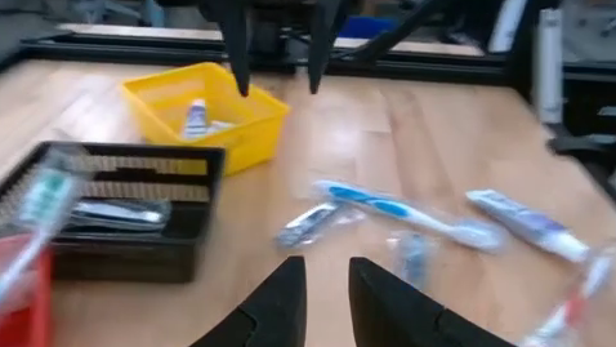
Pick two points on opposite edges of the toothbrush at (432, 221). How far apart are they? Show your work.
True span ≈ 15.6 cm
Edges: (321, 191), (503, 241)
Apparent span = √((503 - 321)² + (241 - 191)²) = 189 px
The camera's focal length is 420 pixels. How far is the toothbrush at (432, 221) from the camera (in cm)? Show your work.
Depth = focal length · true span / apparent span = 420 · 15.6 / 189 = 34.7 cm
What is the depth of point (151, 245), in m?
0.25
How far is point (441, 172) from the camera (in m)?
0.42
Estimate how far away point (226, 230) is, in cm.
33.7
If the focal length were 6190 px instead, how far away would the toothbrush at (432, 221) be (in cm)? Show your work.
Depth = focal length · true span / apparent span = 6190 · 15.6 / 189 = 510.9 cm
